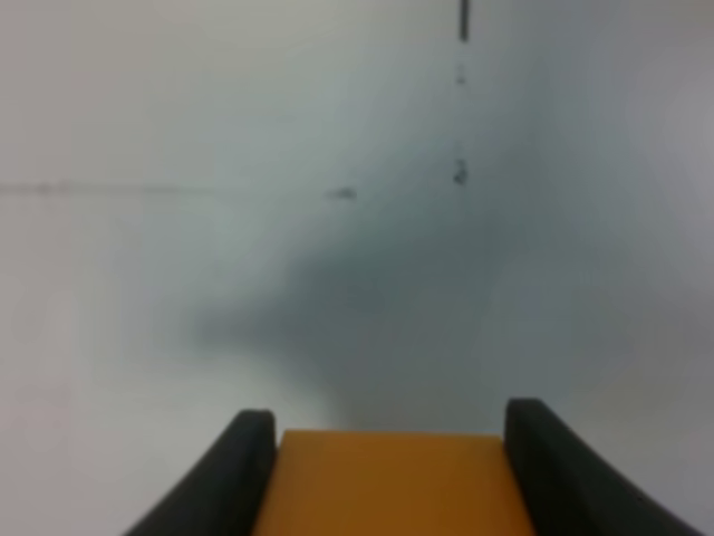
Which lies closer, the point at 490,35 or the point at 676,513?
the point at 676,513

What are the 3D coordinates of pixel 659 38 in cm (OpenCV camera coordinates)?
(6.9, -5.3, 15.8)

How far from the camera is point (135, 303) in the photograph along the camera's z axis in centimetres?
16.7

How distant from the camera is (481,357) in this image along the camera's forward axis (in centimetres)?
16.7

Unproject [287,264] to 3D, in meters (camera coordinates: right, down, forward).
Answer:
(-0.018, -0.001, 0.165)

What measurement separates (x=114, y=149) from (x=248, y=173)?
3.2 centimetres

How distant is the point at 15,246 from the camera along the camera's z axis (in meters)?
0.165

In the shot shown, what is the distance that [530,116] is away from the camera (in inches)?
6.30

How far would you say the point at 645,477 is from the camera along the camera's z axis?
0.097 m

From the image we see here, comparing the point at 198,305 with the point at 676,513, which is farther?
the point at 198,305

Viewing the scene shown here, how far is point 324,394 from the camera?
6.64 inches

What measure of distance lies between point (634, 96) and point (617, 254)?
0.037m

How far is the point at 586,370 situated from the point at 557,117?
61 mm

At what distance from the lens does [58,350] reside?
168 millimetres

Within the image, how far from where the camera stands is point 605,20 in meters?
0.157

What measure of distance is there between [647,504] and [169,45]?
0.136 m

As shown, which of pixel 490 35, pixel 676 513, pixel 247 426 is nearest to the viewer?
pixel 676 513
